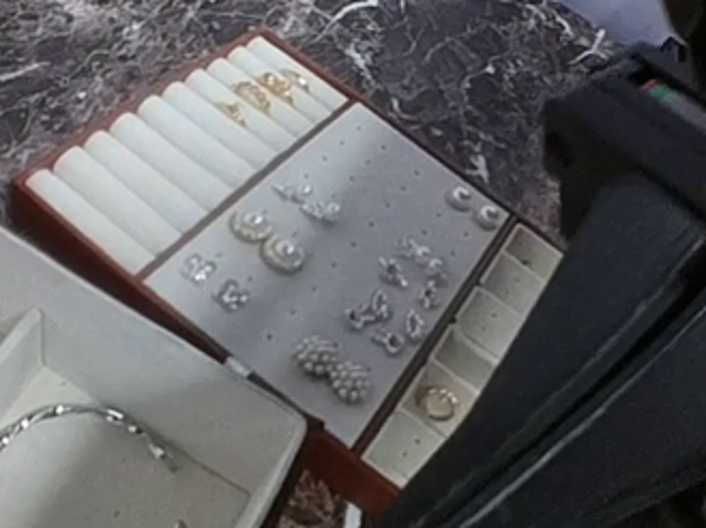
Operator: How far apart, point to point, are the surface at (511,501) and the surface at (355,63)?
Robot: 0.33 meters
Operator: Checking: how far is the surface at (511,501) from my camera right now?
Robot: 0.09 meters
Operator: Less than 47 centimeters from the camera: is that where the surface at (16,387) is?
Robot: yep
